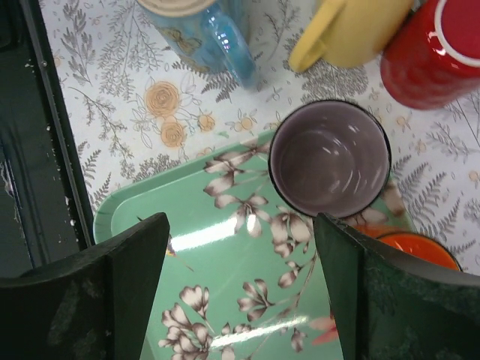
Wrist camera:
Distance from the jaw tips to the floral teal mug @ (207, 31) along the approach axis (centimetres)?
15.7 cm
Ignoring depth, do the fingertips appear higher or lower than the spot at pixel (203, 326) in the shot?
Higher
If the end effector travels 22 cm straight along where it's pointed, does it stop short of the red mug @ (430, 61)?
No
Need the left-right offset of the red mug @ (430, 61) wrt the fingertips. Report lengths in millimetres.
146 mm right
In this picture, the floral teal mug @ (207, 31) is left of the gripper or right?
Left
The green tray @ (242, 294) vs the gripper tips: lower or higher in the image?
Lower
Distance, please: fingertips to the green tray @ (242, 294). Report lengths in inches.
7.3 in
